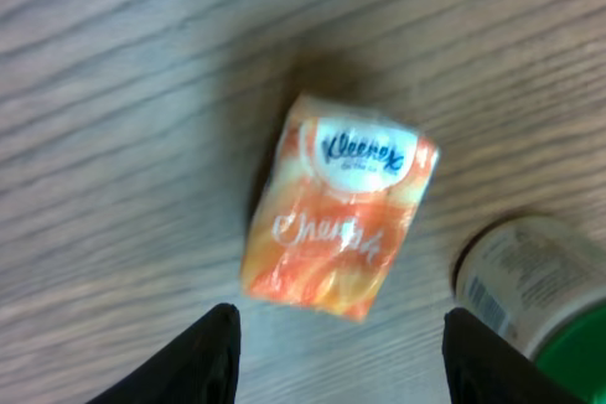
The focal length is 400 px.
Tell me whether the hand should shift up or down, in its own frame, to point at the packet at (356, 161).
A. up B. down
A
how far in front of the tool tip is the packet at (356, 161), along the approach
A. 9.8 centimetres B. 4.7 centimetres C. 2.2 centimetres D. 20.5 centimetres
B
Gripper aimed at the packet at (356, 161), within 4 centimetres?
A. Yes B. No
A
